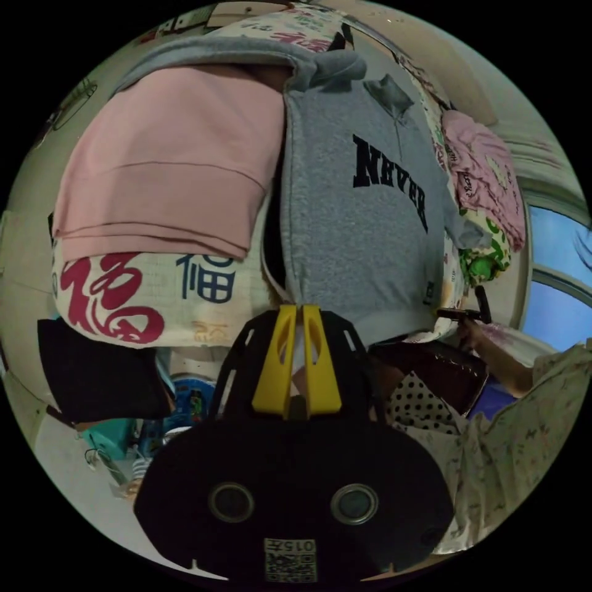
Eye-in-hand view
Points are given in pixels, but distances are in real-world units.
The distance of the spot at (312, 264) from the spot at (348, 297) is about 125 millimetres.
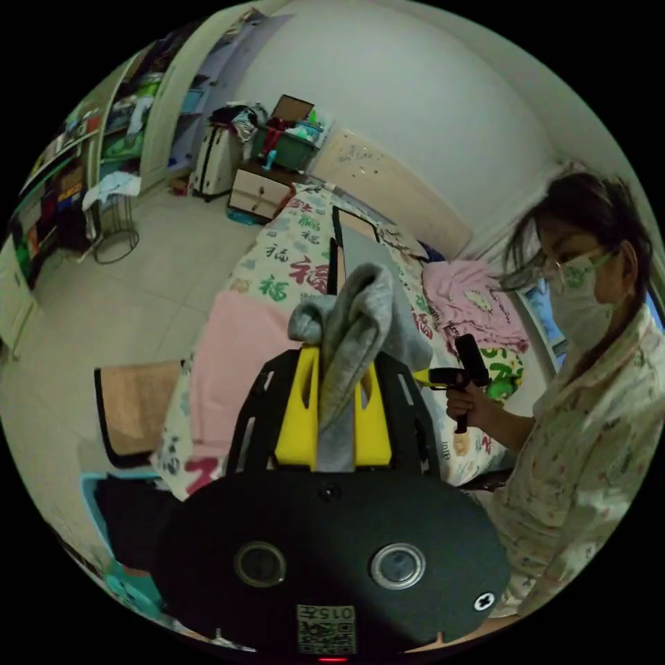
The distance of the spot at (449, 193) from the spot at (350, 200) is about 1438 millimetres.
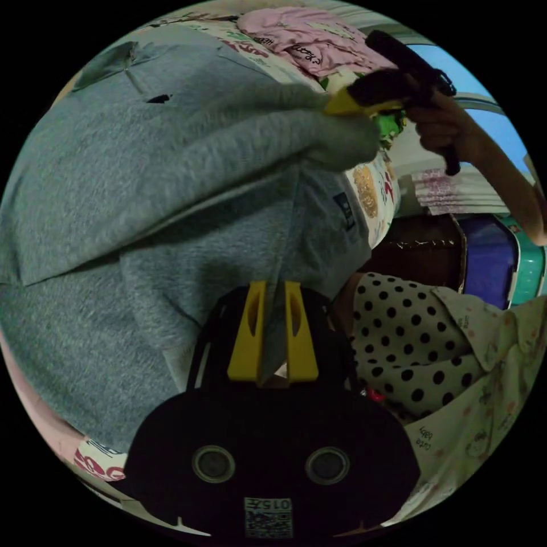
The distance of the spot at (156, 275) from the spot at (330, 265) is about 320 millimetres.
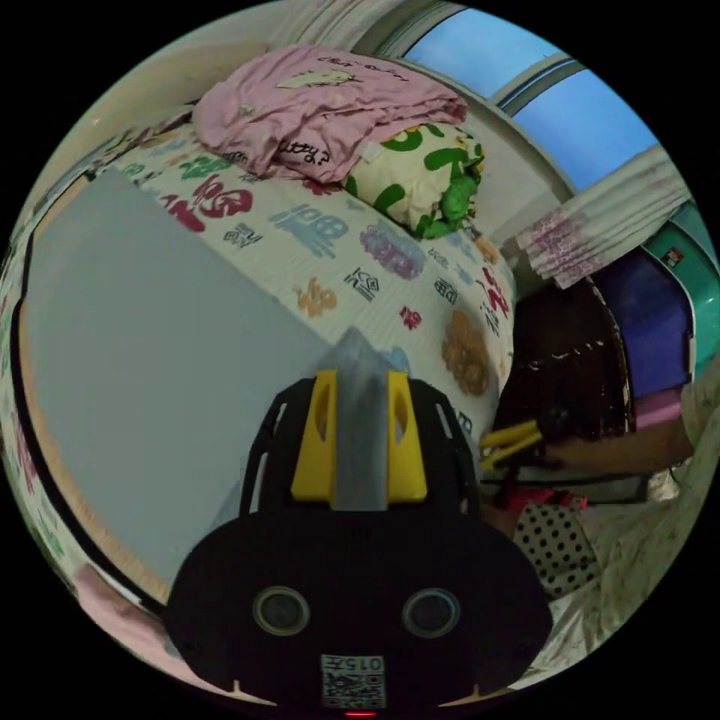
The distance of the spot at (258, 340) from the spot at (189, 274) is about 223 millimetres.
